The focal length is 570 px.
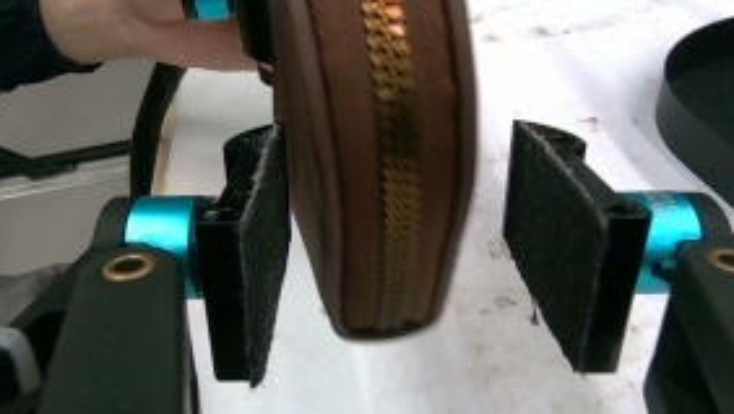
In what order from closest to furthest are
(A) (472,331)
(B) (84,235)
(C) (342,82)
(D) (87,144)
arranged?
(C) (342,82) → (A) (472,331) → (B) (84,235) → (D) (87,144)

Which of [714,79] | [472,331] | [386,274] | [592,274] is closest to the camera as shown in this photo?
[592,274]

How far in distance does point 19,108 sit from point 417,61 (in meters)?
2.15

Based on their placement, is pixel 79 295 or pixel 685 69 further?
pixel 685 69

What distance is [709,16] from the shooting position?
0.40 m

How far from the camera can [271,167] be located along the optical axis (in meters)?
0.10

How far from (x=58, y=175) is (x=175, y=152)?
1.38 meters

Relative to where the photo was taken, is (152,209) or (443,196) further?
(443,196)

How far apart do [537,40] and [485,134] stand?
0.12 meters

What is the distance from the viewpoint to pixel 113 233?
8.5 centimetres

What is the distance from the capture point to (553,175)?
0.334 feet

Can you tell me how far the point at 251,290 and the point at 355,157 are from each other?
0.138ft

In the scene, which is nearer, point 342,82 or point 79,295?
point 79,295

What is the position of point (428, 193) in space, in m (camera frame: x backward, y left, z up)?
(-0.123, -0.013, 0.003)

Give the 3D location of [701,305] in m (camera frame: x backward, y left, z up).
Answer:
(-0.073, -0.043, -0.013)

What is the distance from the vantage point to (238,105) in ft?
1.34

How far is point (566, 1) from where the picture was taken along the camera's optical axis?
1.494ft

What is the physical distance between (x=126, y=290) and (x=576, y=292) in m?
0.07

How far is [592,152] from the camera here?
1.025 feet

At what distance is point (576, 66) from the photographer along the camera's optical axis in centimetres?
38.1

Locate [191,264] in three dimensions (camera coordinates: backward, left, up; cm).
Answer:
(-8.4, 2.6, -0.9)

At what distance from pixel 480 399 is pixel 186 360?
0.18 m

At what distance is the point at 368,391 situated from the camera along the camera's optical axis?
0.23 m
